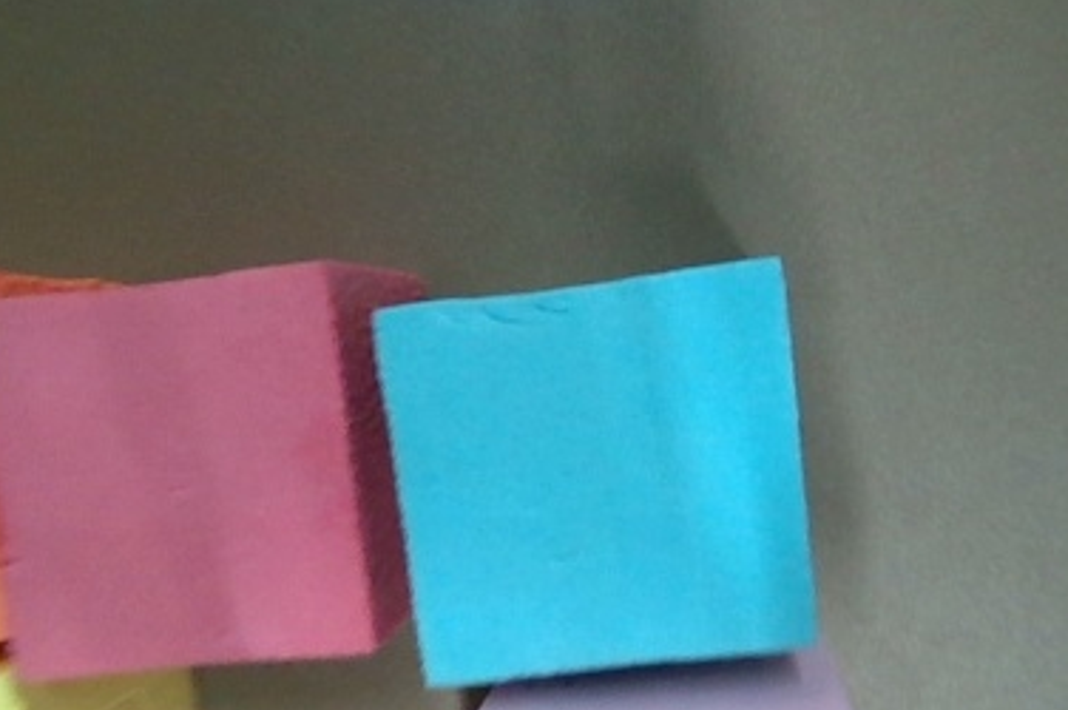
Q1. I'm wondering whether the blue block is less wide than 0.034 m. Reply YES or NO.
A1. NO.

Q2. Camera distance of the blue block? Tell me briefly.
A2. I'd say 0.16 m.

